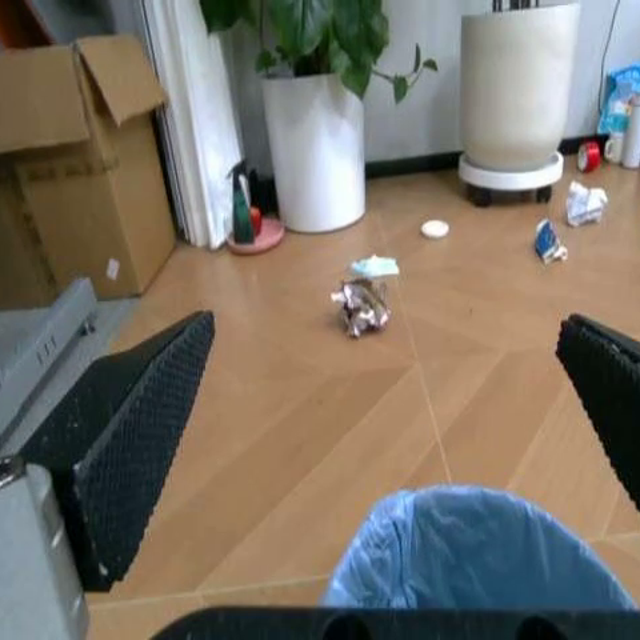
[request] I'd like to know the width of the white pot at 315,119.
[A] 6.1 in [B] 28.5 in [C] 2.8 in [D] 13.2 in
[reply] D
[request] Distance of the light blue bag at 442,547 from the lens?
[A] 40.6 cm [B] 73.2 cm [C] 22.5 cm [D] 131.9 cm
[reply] A
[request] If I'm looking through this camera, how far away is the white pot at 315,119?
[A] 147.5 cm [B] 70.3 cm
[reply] A
